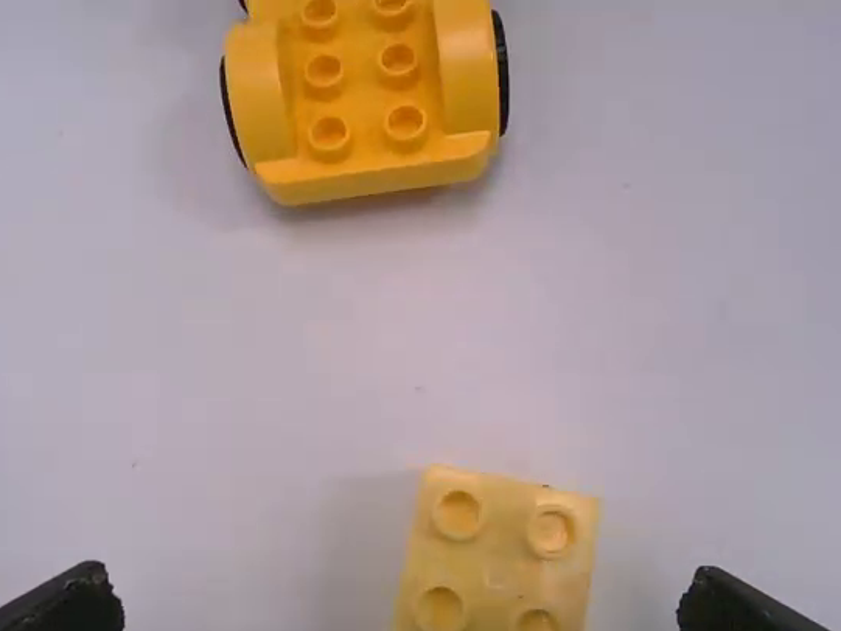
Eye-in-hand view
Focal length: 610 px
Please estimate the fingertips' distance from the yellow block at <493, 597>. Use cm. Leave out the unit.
1.9
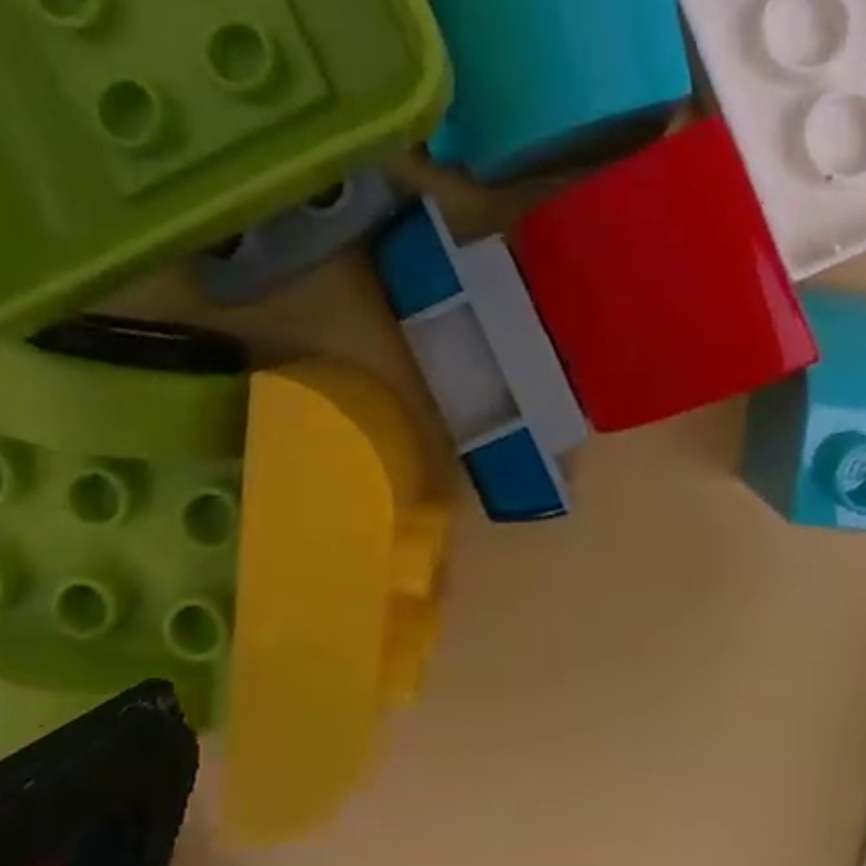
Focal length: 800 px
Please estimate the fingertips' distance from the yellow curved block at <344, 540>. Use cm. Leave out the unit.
3.5
